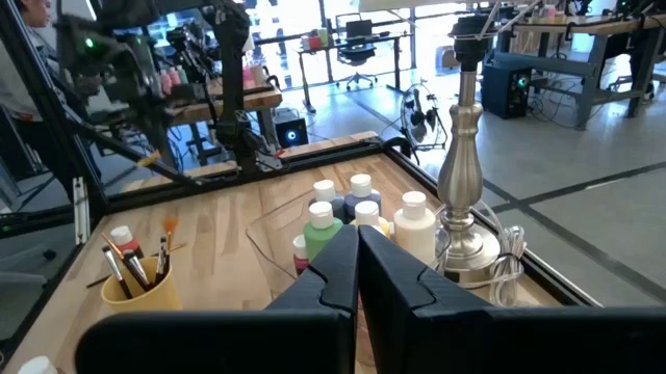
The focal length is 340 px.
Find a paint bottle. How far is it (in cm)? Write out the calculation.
Pixel: (361, 193)
Edge pixels: (345, 199), (378, 192)
Apparent size = √((378 - 345)² + (199 - 192)²) = 34 px
True size ≈ 4.7 cm
Depth = focal length · true size / apparent size = 340 · 4.7 / 34 = 47.0 cm
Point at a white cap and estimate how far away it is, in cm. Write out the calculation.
Pixel: (323, 221)
Edge pixels: (320, 201), (322, 227)
Apparent size = √((322 - 320)² + (227 - 201)²) = 26 px
True size ≈ 3.1 cm
Depth = focal length · true size / apparent size = 340 · 3.1 / 26 = 40.5 cm
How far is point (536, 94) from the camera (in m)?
3.342
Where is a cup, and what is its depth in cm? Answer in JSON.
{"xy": [160, 299], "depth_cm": 40.9}
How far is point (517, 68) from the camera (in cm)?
305.6
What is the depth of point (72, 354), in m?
0.457
